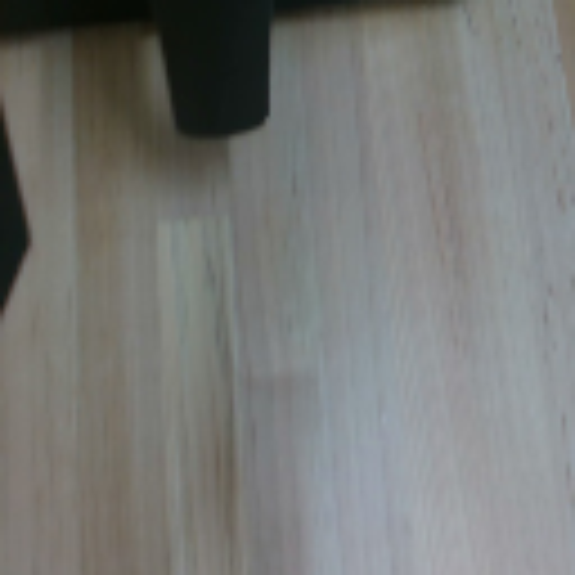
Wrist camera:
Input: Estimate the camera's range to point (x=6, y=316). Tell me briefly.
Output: 22.7 cm.
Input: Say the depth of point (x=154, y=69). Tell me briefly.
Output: 24.8 cm.
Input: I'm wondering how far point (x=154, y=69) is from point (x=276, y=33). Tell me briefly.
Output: About 5.5 cm apart.
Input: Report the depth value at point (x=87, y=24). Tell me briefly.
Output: Close to 24.7 cm.
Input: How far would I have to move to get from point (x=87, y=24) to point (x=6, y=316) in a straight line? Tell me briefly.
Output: Estimated: 10.1 cm.
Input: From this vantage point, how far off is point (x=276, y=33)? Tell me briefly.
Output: I'd say 25.1 cm.
